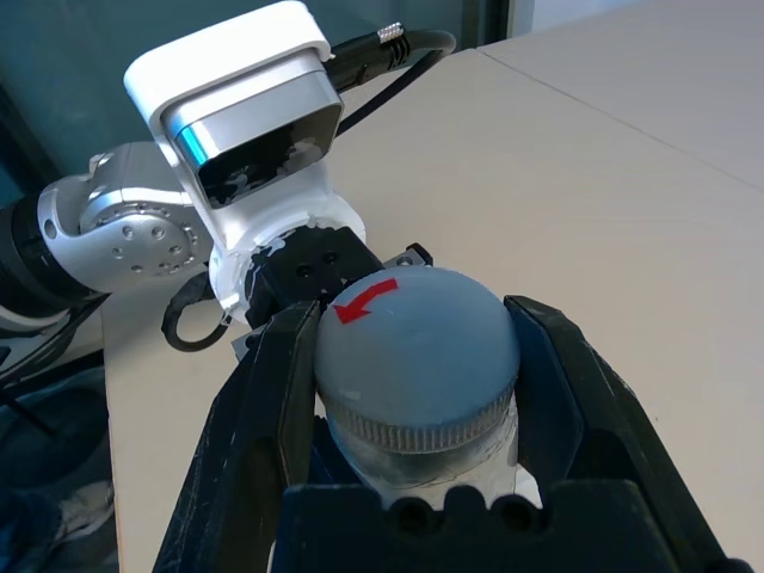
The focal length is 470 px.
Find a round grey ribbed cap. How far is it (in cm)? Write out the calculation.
Position in the image: (418, 352)
Edges: (315, 359), (518, 359)
Span in pixels = 518 - 315 = 203 px
Physical span: about 4.8 cm
Depth = focal length * physical span / span in pixels = 470 * 4.8 / 203 = 11.1 cm
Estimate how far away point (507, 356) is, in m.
0.110
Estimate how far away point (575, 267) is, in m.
0.377
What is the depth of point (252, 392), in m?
0.087
